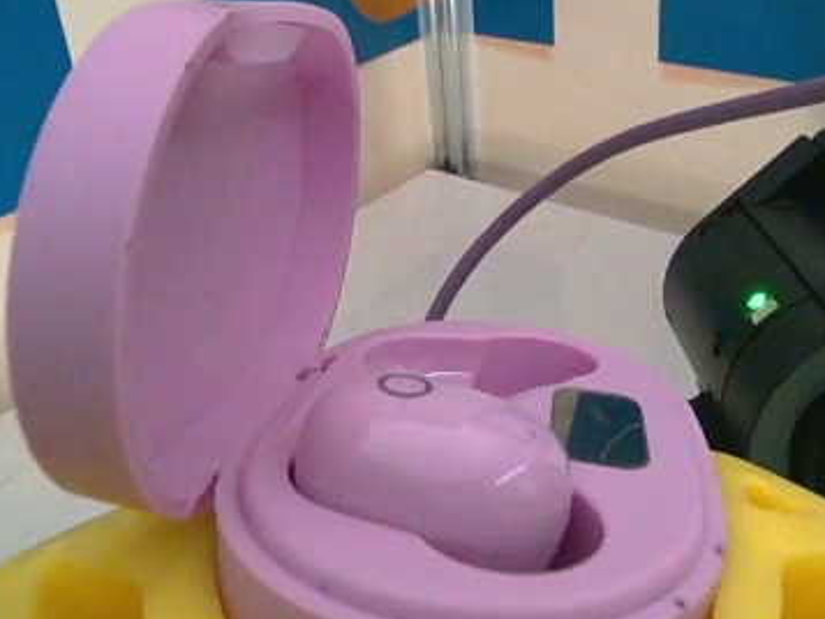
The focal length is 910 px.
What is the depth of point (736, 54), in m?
0.78
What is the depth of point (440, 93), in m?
0.97
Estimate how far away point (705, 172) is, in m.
0.84
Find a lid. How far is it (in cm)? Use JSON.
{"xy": [183, 252], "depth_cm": 8.7}
